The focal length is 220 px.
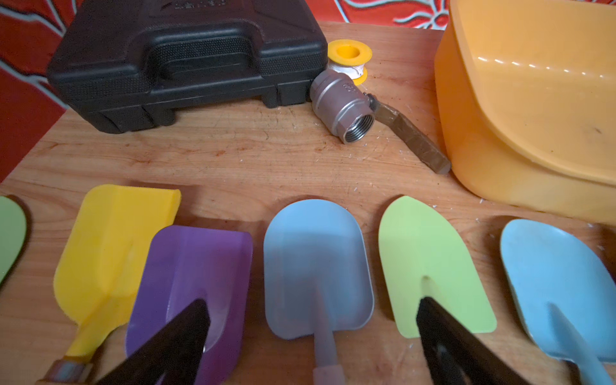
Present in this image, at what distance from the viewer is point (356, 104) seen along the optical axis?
194mm

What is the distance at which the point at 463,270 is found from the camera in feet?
0.52

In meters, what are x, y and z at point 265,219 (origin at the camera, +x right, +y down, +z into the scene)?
(-0.038, 0.026, 0.178)

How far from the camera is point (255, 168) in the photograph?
20.4 cm

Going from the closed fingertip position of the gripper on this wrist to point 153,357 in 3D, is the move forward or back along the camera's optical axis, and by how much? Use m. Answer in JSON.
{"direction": "back", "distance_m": 0.030}

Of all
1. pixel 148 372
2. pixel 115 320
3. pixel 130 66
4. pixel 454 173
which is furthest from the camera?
pixel 454 173

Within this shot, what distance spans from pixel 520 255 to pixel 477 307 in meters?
0.06

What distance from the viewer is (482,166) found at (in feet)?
0.56

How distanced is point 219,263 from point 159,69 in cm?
18.3

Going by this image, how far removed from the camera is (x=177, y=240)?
0.14 m

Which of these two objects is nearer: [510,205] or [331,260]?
[331,260]

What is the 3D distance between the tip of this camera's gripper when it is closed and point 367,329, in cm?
7.0

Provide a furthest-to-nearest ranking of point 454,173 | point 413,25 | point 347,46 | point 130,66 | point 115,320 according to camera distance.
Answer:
point 413,25
point 347,46
point 454,173
point 130,66
point 115,320

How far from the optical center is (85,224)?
0.15 m

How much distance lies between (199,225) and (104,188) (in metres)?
0.07

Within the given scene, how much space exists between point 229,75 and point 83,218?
154mm

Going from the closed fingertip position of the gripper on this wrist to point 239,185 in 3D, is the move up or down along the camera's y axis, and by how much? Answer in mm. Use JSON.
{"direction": "up", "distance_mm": 51}

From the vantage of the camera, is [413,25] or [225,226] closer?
[225,226]

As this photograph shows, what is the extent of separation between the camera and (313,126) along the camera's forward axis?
233 mm

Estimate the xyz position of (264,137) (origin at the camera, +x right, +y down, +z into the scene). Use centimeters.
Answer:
(-4.9, -4.7, 22.3)

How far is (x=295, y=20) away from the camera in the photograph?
8.27 inches

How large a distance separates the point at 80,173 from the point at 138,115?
71 millimetres

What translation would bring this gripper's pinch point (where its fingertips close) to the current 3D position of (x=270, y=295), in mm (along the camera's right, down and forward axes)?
(-27, 16, 45)

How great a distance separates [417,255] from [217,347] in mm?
146

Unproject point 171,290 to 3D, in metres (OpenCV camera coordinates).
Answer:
(-0.086, 0.060, 0.132)

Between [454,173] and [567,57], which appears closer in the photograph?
[454,173]

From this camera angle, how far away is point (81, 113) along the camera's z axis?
0.19 metres
